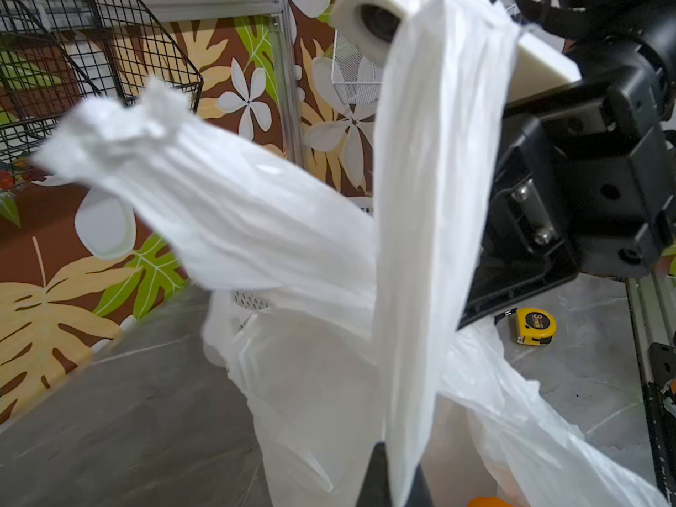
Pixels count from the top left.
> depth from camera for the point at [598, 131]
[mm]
~116 mm.
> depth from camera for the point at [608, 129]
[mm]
~114 mm.
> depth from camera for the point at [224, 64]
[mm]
~693 mm.
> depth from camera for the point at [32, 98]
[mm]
~477 mm.
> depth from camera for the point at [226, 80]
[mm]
~705 mm.
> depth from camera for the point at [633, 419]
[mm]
~407 mm.
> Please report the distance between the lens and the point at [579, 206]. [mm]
~133 mm.
